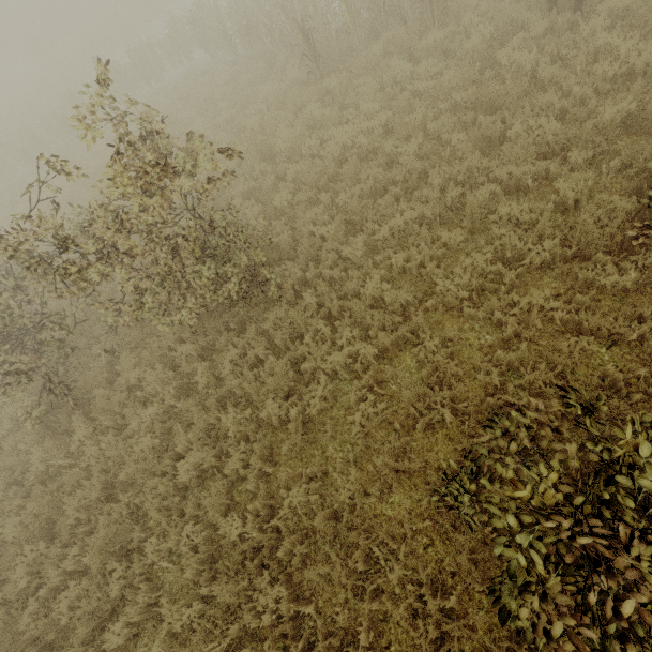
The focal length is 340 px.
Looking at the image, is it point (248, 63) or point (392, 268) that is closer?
point (392, 268)

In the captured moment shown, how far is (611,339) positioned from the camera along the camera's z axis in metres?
4.56

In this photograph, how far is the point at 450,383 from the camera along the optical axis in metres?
5.03

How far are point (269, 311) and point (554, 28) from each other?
30.1ft

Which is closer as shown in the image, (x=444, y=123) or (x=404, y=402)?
(x=404, y=402)

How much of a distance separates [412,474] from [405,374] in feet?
4.70

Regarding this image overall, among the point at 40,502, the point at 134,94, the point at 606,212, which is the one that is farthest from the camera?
the point at 134,94

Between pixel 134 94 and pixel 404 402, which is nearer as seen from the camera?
pixel 404 402

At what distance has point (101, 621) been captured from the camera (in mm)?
5544

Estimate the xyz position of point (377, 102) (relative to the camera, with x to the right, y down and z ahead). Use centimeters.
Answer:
(133, -579, 876)

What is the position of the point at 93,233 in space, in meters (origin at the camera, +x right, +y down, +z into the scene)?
(-3.53, -1.41, 5.22)

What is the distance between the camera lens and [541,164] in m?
6.08

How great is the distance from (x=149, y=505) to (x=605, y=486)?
5.82m

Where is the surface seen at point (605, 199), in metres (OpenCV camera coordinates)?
(4.26, -1.93, 5.16)

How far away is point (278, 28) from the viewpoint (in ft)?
44.6

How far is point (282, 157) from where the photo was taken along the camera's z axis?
32.0ft

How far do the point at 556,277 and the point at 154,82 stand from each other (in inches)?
916

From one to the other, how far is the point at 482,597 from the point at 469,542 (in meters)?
0.53

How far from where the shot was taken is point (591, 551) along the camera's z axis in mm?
2362

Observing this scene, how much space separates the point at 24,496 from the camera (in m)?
7.34

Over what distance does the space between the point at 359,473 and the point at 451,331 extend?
2578mm

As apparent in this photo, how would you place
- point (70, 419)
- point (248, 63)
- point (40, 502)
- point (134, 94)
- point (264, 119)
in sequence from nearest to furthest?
point (40, 502)
point (70, 419)
point (264, 119)
point (248, 63)
point (134, 94)

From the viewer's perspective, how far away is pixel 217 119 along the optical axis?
39.5ft
